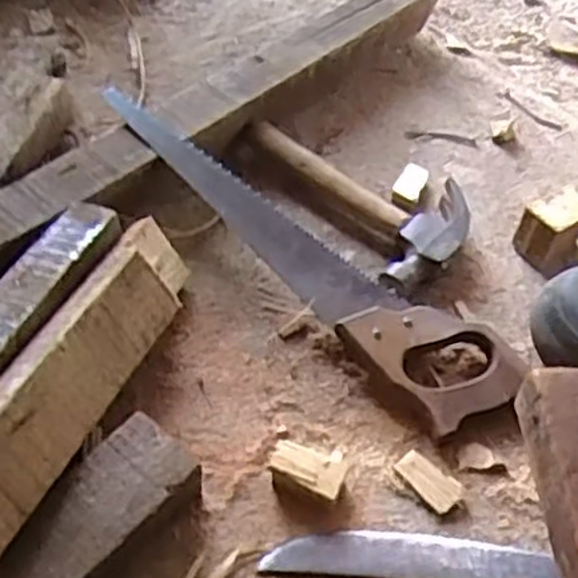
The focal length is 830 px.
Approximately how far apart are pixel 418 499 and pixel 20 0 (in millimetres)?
637

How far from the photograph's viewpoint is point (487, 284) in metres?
0.703

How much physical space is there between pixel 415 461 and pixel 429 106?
1.334 ft

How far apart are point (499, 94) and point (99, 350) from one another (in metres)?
0.548

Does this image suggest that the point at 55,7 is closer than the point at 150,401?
No

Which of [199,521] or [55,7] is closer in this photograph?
[199,521]

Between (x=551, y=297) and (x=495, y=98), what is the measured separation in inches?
12.76

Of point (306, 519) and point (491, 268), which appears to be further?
point (491, 268)

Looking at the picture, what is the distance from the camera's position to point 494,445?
0.594 metres

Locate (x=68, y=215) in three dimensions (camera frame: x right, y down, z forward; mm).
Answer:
(-163, -55, 622)

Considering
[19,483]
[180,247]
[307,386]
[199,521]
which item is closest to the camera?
[19,483]

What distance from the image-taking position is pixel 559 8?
1084 millimetres

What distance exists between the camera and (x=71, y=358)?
20.86 inches

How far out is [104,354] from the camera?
551 mm

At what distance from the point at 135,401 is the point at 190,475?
0.086m

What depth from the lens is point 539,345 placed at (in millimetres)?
656

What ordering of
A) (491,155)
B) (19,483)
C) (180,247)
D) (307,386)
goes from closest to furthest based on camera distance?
(19,483), (307,386), (180,247), (491,155)

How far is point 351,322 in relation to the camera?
0.621m

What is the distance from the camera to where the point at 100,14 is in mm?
860

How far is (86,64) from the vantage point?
0.830m

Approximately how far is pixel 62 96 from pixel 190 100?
4.26 inches

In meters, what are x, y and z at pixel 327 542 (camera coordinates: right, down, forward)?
(0.025, 0.164, 0.542)

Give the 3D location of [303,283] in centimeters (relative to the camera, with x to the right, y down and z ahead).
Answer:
(1.1, -0.4, 63.9)
